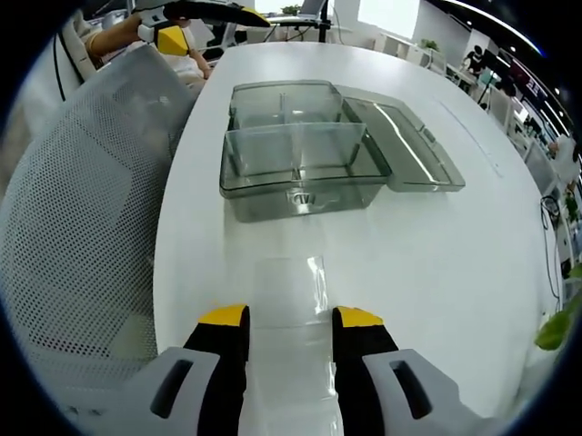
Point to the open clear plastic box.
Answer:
[300,163]

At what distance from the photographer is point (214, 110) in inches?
9.09

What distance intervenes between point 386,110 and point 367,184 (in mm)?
162

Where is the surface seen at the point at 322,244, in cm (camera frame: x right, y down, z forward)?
(2.3, 1.7, 14.3)

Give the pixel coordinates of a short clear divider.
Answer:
(288,283)

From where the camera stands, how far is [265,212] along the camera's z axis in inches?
5.43

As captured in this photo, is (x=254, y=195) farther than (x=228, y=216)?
No

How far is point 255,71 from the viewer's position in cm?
30.9

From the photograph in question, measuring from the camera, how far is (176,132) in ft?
0.740

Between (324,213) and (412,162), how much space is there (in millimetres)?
102

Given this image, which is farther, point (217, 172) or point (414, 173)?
point (217, 172)

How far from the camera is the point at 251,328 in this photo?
0.115 meters

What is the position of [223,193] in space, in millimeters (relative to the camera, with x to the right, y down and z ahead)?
(-40, -17, 107)

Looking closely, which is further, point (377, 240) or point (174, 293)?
point (377, 240)

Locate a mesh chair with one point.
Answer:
[83,227]

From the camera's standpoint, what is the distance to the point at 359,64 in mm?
374

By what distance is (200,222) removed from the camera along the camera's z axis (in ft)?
0.491

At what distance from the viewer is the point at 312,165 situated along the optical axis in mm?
176

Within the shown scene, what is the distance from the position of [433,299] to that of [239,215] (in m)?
0.176

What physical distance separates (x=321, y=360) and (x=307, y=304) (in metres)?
0.042
